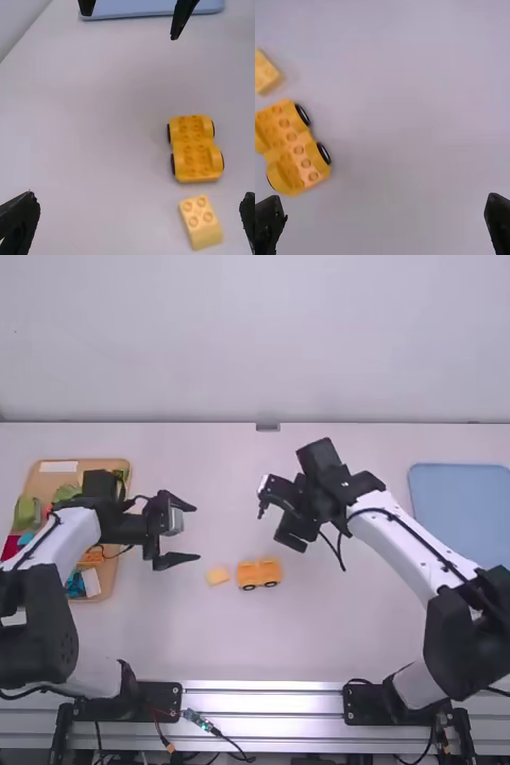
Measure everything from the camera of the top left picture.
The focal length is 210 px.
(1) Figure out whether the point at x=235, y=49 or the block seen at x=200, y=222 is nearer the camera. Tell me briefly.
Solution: The nearer one is the block seen at x=200, y=222.
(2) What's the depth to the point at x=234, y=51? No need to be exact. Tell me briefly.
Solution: Maybe 39 cm.
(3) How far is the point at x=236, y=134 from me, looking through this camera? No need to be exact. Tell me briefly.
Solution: The camera is 28 cm from the point at x=236, y=134.
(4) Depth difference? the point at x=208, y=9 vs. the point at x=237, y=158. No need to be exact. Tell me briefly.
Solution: Roughly 21 cm.
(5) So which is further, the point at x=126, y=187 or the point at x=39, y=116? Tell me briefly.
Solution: I think the point at x=39, y=116.
